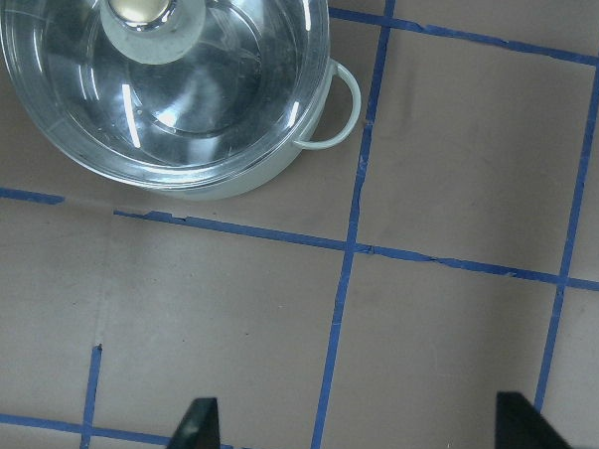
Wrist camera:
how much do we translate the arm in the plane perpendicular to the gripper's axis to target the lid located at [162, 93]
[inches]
left: 6.0, up: 6.4
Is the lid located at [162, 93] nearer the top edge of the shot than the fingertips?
yes
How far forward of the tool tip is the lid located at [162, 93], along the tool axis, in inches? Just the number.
10.2
